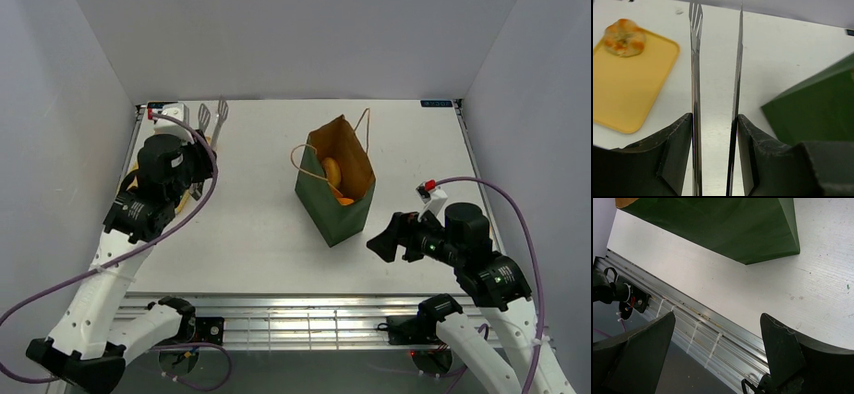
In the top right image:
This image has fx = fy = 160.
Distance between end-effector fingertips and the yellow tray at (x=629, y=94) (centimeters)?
38.6
